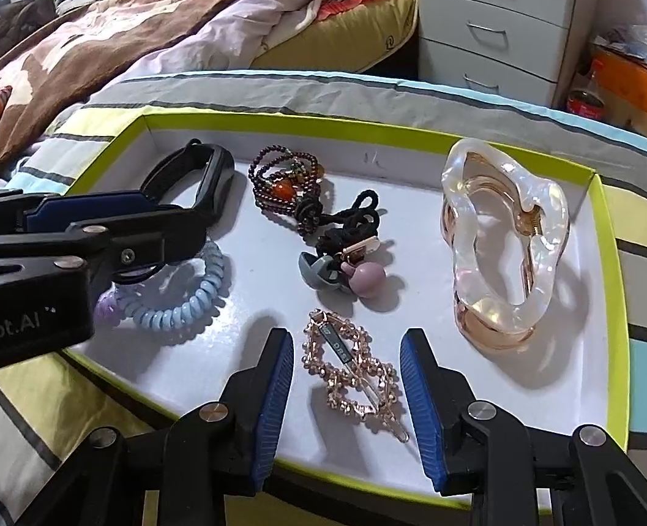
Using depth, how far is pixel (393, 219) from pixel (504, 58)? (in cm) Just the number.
79.7
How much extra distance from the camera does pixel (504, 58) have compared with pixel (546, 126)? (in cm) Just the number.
49.5
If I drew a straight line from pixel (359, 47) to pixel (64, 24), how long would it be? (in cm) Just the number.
126.5
